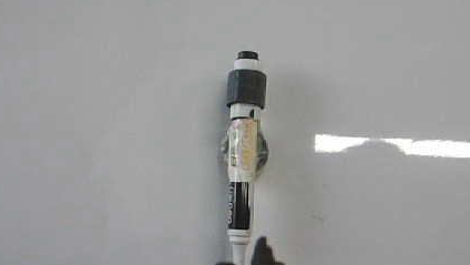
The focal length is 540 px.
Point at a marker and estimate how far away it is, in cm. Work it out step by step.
Pixel: (245, 151)
Opposite edges: (245, 51), (245, 254)
Span in the image = 254 - 51 = 203 px
Real span ~ 12.6 cm
Depth = focal length * real span / span in the image = 540 * 12.6 / 203 = 33.5 cm
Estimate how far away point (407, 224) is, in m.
0.35
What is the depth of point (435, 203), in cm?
34.7
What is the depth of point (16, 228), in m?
0.35
